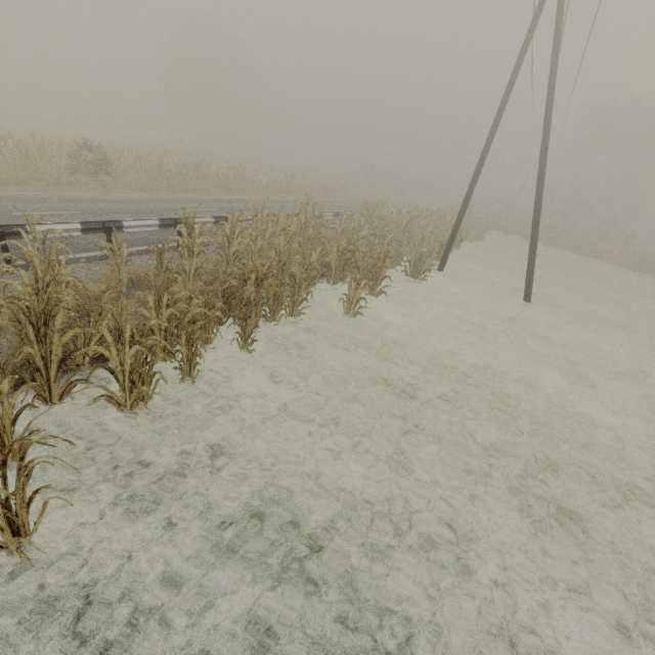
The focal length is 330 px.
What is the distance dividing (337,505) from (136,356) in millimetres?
3283

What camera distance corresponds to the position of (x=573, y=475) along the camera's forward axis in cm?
565

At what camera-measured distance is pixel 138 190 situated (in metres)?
17.3

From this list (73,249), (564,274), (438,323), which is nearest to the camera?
(73,249)

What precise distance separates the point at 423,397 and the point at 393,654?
4.25 meters

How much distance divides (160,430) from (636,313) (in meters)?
22.3

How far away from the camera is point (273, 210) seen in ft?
60.2

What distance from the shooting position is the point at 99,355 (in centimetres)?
543

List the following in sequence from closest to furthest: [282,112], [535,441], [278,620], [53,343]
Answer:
[278,620]
[53,343]
[535,441]
[282,112]

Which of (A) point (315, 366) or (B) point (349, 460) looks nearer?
(B) point (349, 460)

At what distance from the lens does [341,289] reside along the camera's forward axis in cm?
1125

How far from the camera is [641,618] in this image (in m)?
3.80

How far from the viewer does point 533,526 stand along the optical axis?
181 inches

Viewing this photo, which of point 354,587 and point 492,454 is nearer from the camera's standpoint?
point 354,587

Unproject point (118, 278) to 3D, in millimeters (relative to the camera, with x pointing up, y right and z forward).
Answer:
(1022, -4399, 6883)

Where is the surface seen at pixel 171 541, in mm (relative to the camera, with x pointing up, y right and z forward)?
(-2293, -1669, 3502)

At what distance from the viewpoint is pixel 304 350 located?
7398 millimetres

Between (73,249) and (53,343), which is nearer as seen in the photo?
(53,343)

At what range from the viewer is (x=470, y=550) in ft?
13.5

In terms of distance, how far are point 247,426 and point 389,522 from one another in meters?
2.44

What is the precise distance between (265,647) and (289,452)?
2158 millimetres
